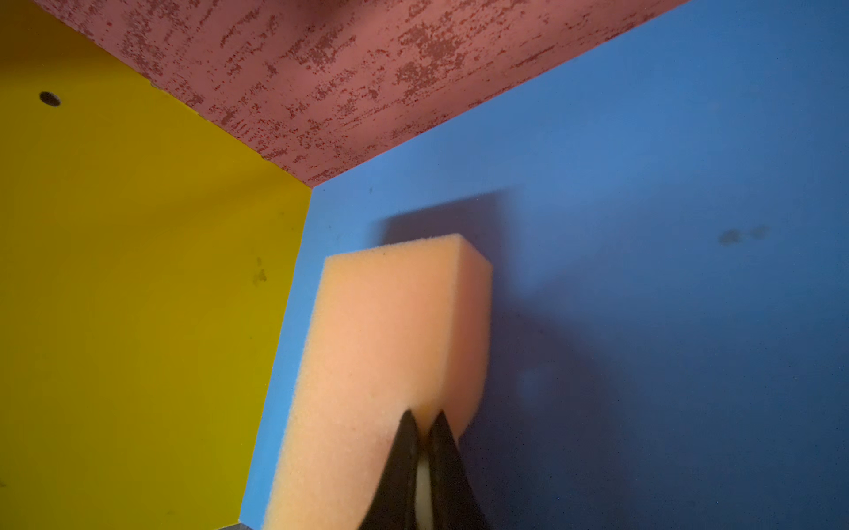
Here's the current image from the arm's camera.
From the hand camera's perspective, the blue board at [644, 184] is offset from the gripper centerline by 62 millimetres up.
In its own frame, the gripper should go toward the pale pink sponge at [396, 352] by 6 millimetres left and 16 millimetres up.
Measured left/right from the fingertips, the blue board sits 78 millimetres right.
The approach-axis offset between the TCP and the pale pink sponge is 14 millimetres.
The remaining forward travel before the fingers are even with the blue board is 39 millimetres.
